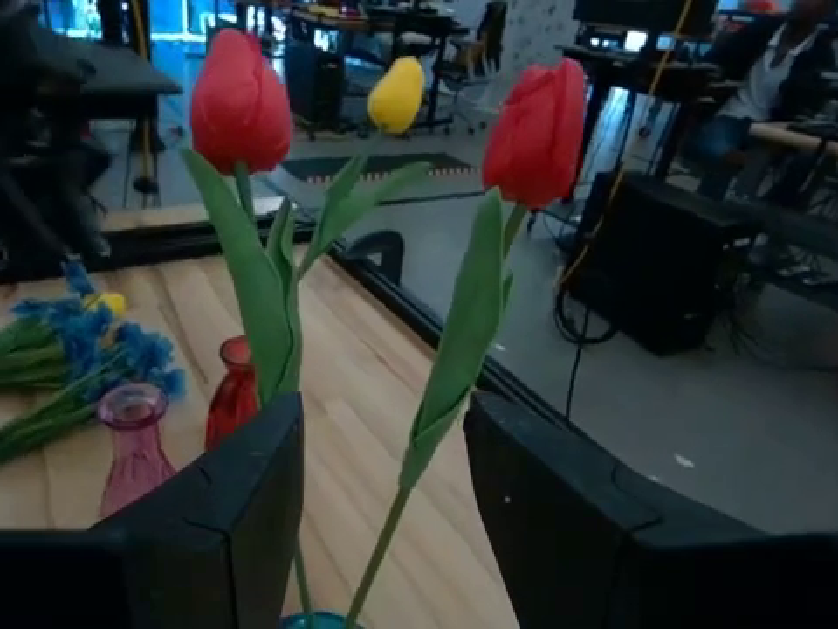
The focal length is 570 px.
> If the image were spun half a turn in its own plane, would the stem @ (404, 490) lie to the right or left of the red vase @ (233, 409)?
Left
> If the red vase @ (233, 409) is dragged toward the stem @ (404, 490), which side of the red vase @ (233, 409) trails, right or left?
Left
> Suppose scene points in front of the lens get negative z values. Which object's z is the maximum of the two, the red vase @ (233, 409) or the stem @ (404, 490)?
The stem
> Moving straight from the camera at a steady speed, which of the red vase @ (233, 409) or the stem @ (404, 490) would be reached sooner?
The stem
